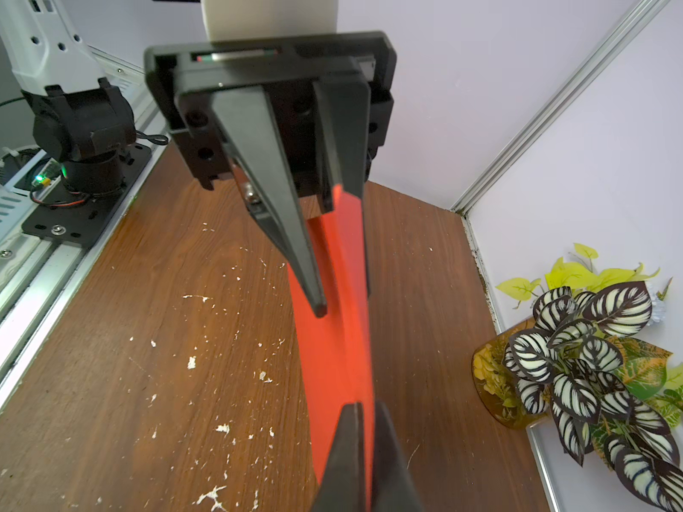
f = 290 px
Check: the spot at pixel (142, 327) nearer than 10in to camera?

no

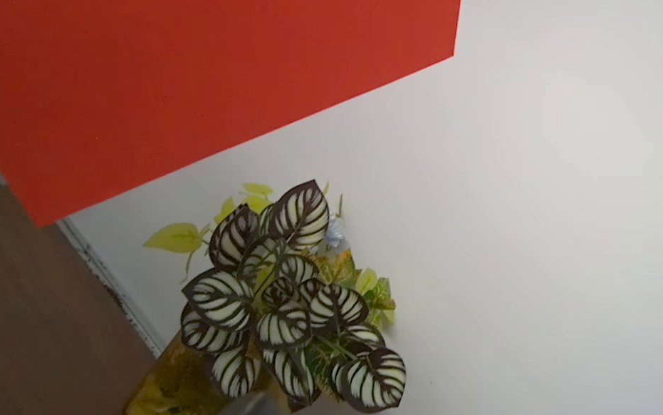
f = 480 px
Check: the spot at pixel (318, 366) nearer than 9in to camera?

no

